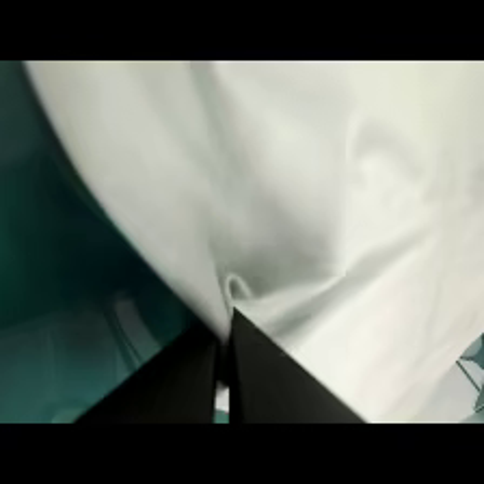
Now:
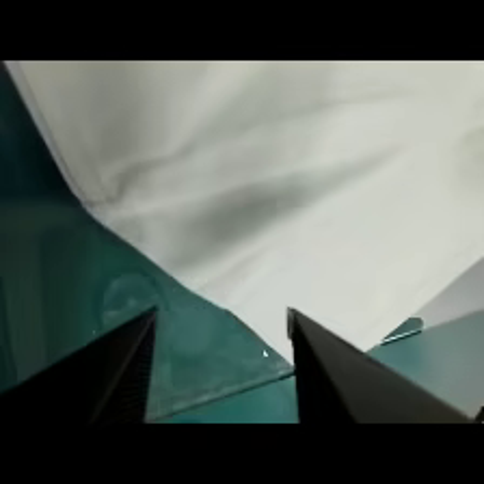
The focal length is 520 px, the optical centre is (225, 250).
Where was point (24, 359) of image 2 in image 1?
out of view
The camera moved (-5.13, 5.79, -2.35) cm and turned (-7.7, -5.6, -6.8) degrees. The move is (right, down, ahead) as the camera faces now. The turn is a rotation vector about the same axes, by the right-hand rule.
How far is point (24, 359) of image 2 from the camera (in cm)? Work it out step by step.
In image 1: out of view, so can't triangulate
Depth by eye ≈ 23.8 cm
